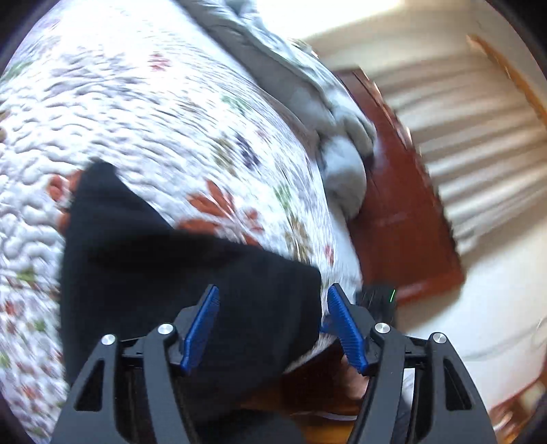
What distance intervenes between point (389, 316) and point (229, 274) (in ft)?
0.818

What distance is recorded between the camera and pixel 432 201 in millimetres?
933

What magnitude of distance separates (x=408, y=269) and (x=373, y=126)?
79.2cm

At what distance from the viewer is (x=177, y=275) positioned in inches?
6.87

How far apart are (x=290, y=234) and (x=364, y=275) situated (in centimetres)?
75.2

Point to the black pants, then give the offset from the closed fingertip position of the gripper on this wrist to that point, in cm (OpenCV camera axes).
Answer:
(178, 260), offset (-8.7, -0.9, 4.7)

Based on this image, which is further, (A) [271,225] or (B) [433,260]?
(B) [433,260]

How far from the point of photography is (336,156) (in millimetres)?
775

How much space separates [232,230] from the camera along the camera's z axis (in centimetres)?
29.3

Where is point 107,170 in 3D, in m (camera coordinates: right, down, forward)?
(-0.161, -0.060, 0.150)

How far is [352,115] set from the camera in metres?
0.822

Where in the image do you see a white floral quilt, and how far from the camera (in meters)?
[144, 113], 0.209 meters

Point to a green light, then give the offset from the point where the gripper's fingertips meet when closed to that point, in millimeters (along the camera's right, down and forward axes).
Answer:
[392,295], offset (199, 71, 168)

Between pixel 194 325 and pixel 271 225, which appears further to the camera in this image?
pixel 271 225

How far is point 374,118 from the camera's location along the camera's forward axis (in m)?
1.144

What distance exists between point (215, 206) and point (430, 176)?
4.025 feet

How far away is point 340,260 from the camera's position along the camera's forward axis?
0.686 meters

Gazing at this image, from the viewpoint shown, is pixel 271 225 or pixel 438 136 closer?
pixel 271 225

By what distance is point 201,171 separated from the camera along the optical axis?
275mm

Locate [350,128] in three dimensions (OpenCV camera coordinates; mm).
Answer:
(357, -482, 844)

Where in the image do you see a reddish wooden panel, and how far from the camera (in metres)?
[403,219], 0.981 metres
